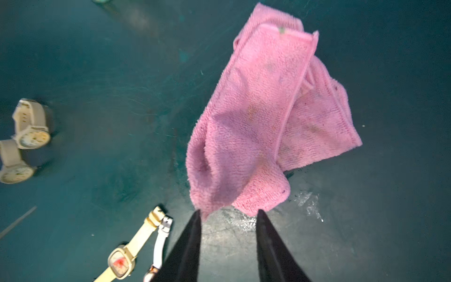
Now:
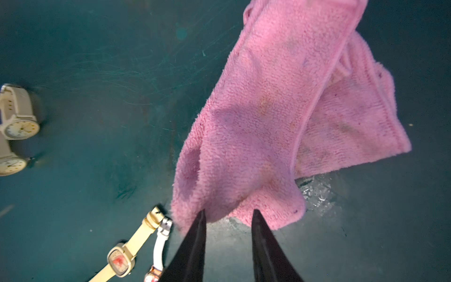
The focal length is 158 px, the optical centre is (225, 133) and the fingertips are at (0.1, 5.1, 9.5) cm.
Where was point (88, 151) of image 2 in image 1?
[95, 158]
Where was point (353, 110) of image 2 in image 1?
[318, 114]
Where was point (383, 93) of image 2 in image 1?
[339, 101]
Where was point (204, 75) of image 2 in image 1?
[202, 89]
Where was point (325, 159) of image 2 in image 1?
[301, 155]
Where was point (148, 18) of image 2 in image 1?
[156, 45]
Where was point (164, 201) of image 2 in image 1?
[164, 200]
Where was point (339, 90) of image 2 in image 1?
[307, 99]
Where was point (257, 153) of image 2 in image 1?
[252, 145]
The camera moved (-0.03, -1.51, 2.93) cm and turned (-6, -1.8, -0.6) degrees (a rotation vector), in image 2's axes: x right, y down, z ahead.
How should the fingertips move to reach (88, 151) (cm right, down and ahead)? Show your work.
Same point in image 1: (95, 158)
Lens distortion: small
With the camera's turn undone = (95, 158) rotated by (6, 1.8, 0.6) degrees = (104, 140)
Disparity in x = 104 - 88 = 16 px
Pixels from centre = 104 - 225 = -121 px
Depth = (focal length * move right - pixels from centre * move ahead) / disparity = (158 * (-0.03) - (-121) * 2.93) / 16 = (-4.74 - (-354.53)) / 16 = 349.79 / 16 = 21.9 cm
Right of the camera = (x - centre x) * depth / focal length = (88 - 225) * 21.9 / 158 = -19.0 cm
Down from the camera = (y - centre y) * depth / focal length = (151 - 133) * 21.9 / 158 = 2.5 cm
Offset = (right, down, depth) - fingertips = (-19.0, 2.5, 21.9) - (0.1, 5.1, 9.5) = (-19.1, -2.6, 12.4) cm
Between the fingers? no
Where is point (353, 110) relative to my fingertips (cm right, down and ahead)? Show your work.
Same point in image 1: (318, 114)
Lens distortion: small
With the camera's turn undone = (318, 114) rotated by (6, 1.8, 0.6) degrees = (327, 97)
Disparity in x = 327 - 353 = -26 px
Pixels from centre = 327 - 225 = 102 px
Depth = (focal length * move right - pixels from centre * move ahead) / disparity = (158 * (-0.03) - 102 * 2.93) / (-26) = (-4.74 - 298.86) / (-26) = -303.6 / (-26) = 11.7 cm
Right of the camera ≈ 9.5 cm
Down from the camera ≈ -1.5 cm
Offset = (right, down, depth) - fingertips = (9.5, -1.5, 11.7) - (0.1, 5.1, 9.5) = (9.4, -6.6, 2.2) cm
Between the fingers? no
